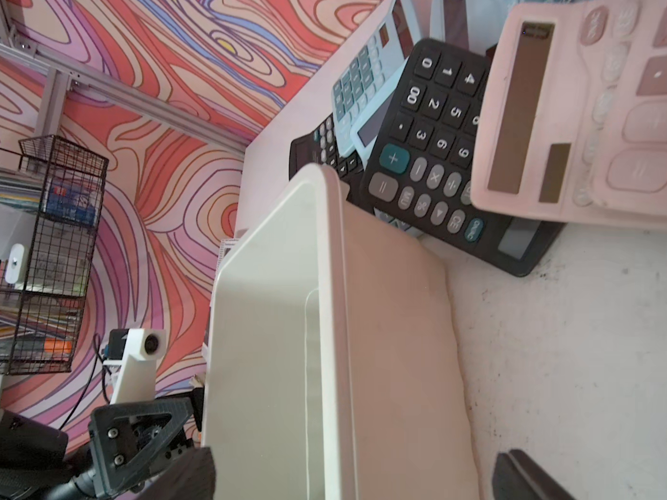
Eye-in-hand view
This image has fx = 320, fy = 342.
**Question:** Move the end effector until it points at the black calculator seen at [432, 148] — how far in each direction, sideways and vertical?
**Answer:** 5.2 cm to the right, then 6.6 cm up

**Question:** If we only count the gripper's forward direction, how far is the black calculator seen at [432, 148] from the fingertips?
**Answer:** 19.7 cm

